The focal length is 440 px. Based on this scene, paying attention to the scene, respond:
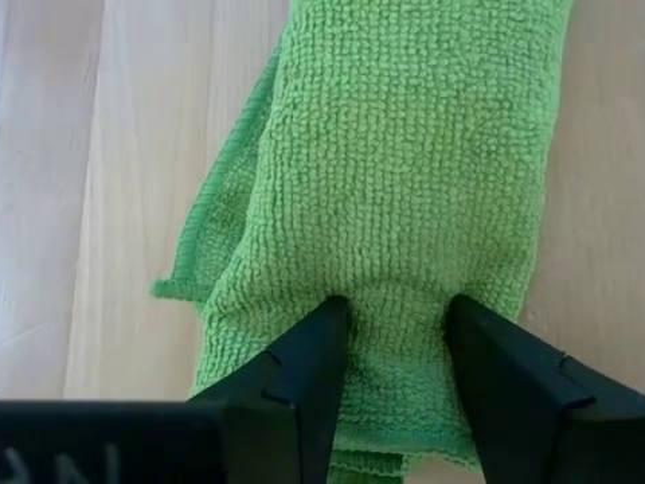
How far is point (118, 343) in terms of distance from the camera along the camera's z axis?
0.13 m

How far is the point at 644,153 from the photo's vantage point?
0.321 feet

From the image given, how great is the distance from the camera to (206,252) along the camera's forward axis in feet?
0.38

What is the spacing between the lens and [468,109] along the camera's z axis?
3.56 inches

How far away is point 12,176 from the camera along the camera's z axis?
14.1 cm

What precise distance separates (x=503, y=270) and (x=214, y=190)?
0.245 ft

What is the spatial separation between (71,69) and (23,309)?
0.07 metres

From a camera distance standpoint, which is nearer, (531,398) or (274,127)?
(531,398)

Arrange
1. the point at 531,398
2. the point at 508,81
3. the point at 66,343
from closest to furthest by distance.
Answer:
the point at 531,398 < the point at 508,81 < the point at 66,343

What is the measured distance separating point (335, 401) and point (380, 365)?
1.6cm

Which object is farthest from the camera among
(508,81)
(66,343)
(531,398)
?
(66,343)

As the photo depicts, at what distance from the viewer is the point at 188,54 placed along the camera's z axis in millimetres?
131

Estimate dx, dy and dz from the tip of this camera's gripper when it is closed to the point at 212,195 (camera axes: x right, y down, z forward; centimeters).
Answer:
(-4.8, -3.2, 0.9)

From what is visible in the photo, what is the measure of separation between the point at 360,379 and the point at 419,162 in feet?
0.16

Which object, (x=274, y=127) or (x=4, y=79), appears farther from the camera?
(x=4, y=79)

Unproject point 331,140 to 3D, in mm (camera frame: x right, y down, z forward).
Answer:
(2, -22, 93)

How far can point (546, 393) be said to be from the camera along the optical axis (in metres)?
0.06

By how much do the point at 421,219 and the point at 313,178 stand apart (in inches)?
0.97

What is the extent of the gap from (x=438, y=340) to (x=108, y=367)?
92 mm

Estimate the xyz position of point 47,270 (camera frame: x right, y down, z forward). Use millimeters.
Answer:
(-80, 8, 134)

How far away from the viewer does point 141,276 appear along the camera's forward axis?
5.02 inches

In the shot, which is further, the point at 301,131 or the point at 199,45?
the point at 199,45

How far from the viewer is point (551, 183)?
0.343 feet

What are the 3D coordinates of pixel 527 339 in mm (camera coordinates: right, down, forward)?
(37, 18, 75)

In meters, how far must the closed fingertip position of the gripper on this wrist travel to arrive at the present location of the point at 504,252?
0.03

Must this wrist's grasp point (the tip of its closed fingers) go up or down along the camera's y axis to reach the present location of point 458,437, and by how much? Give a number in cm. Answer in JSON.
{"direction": "down", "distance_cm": 2.2}

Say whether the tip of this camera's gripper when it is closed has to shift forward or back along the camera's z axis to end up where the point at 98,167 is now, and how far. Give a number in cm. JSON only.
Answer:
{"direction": "forward", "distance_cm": 2.5}
